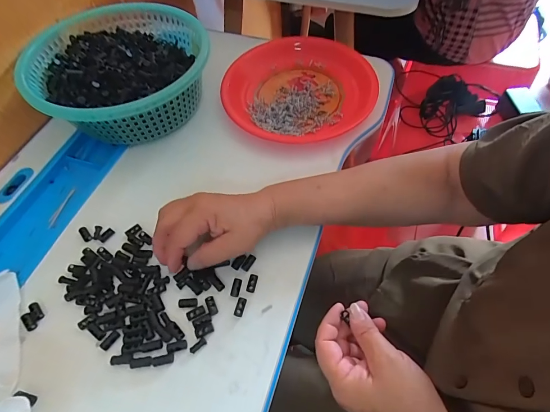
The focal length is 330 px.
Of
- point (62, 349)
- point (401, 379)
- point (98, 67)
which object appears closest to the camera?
point (401, 379)

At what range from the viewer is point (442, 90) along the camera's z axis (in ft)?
2.478

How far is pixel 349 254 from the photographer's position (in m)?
0.512

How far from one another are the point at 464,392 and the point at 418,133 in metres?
0.563

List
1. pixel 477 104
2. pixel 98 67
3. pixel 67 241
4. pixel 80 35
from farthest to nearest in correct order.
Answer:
pixel 477 104
pixel 80 35
pixel 98 67
pixel 67 241

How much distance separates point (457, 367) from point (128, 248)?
366 millimetres

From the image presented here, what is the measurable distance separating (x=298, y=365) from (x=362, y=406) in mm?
183

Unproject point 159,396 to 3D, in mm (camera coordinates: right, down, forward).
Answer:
(-104, 173, 316)

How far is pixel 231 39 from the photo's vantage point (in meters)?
0.659

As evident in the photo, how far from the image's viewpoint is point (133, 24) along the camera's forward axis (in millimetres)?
551

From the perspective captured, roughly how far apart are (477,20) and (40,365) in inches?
39.71

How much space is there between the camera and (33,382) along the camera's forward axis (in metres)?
0.333

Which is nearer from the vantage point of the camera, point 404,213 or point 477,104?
point 404,213

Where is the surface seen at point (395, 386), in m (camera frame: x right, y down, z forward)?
(0.096, 0.141, 0.260)

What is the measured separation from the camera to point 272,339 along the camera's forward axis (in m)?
0.333

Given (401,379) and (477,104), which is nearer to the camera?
(401,379)

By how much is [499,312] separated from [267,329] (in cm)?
21.4

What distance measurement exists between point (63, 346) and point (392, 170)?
38.7cm

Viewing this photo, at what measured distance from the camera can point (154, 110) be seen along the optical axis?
0.425 m

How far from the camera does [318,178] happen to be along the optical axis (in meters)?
0.380

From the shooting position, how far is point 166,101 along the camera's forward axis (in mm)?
420

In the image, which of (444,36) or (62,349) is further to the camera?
(444,36)

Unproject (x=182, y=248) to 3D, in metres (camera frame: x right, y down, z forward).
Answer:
(-0.090, 0.042, 0.333)
